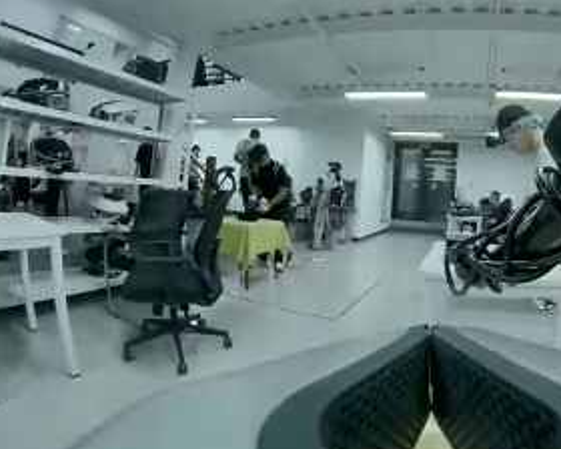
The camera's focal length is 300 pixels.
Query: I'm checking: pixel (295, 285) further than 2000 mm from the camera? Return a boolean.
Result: True
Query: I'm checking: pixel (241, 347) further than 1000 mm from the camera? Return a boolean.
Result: True
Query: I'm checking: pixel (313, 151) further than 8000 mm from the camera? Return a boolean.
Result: False
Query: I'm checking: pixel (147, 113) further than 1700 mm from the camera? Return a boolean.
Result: True
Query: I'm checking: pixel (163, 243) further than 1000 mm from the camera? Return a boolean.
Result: True
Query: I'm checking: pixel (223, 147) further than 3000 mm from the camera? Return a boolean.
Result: True
